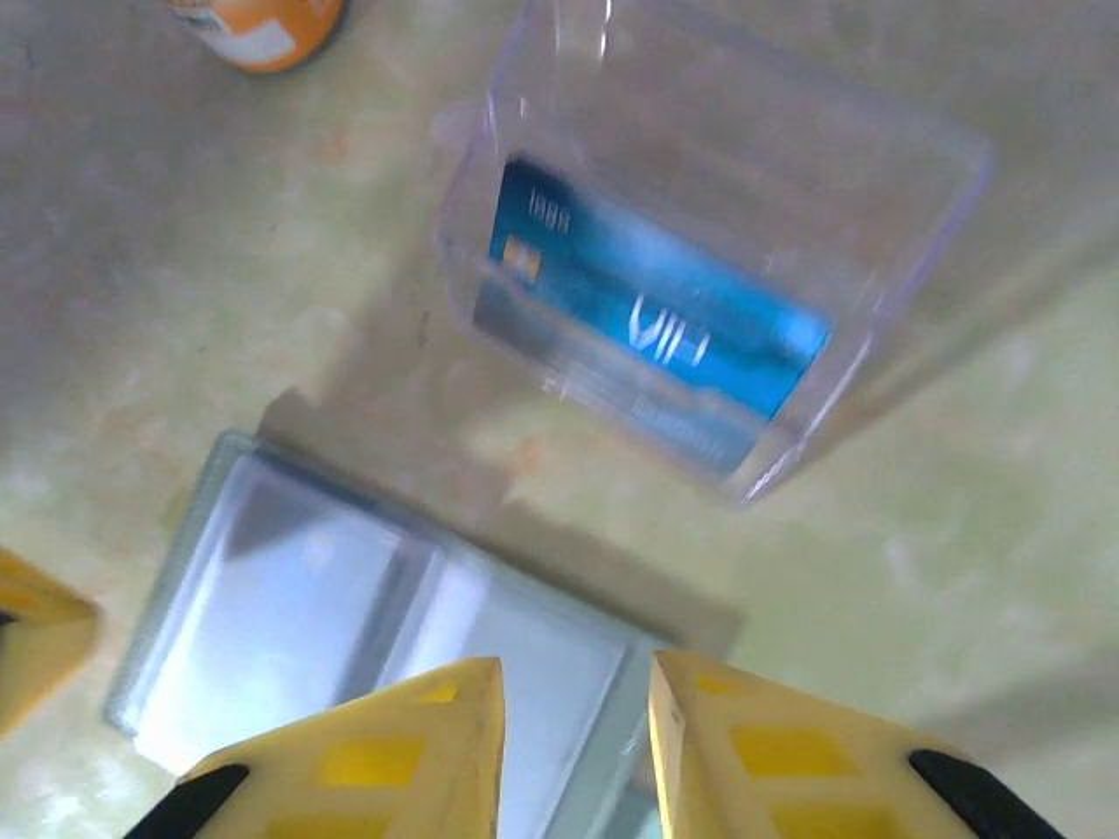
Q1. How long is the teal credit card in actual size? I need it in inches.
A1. 3 in

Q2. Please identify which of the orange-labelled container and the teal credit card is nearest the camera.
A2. the teal credit card

